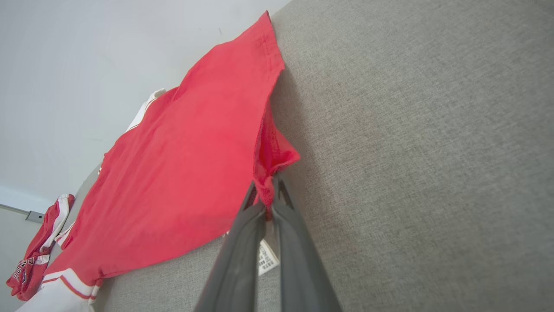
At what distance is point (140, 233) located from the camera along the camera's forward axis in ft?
0.650

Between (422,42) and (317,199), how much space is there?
0.407ft

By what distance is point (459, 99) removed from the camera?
110 mm

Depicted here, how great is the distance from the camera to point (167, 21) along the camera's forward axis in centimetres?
45.0

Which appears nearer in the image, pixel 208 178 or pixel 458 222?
pixel 458 222

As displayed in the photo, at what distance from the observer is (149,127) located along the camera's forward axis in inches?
12.36

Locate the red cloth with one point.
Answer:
(271,156)

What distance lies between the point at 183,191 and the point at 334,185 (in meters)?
0.137

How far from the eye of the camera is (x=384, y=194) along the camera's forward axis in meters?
0.111

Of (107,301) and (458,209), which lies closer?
(458,209)

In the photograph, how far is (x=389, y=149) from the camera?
11.9 centimetres

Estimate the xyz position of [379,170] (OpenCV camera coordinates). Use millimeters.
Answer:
(57, 8, 118)

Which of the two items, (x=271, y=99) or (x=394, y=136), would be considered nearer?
(x=394, y=136)

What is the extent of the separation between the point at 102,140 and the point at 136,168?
57.1 cm

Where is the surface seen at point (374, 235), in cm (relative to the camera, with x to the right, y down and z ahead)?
(4.8, 4.0, 10.6)

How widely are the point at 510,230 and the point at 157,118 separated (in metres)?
0.372

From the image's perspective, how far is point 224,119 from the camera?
0.673 ft

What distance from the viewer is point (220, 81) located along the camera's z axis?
0.817ft
